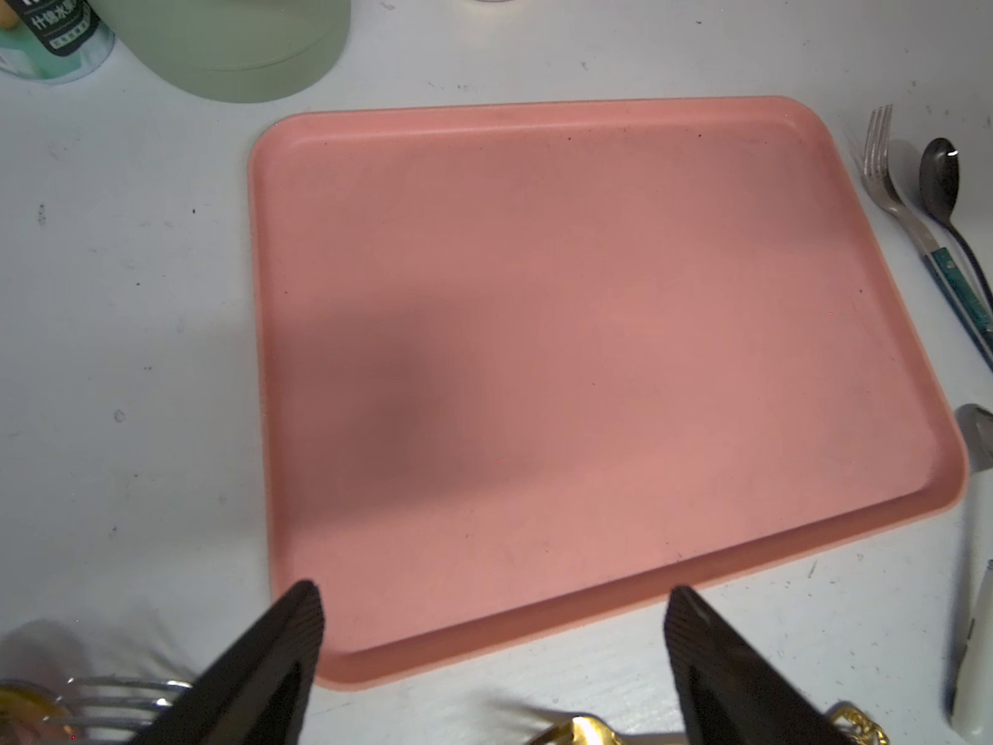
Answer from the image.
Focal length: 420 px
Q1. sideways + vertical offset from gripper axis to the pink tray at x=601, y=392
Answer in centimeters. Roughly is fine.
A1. 6 centimeters right and 3 centimeters down

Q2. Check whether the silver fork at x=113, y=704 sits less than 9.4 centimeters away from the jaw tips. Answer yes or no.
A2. No

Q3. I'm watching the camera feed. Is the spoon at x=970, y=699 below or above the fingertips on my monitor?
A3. Below

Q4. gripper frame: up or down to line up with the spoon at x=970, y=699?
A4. Down

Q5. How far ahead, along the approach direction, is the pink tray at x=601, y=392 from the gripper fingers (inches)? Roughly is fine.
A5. 5 inches

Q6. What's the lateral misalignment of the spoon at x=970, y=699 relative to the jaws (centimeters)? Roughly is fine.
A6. 25 centimeters right

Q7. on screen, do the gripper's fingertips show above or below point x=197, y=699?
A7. Above

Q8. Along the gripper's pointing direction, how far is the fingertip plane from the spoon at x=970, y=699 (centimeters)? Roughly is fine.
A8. 6 centimeters

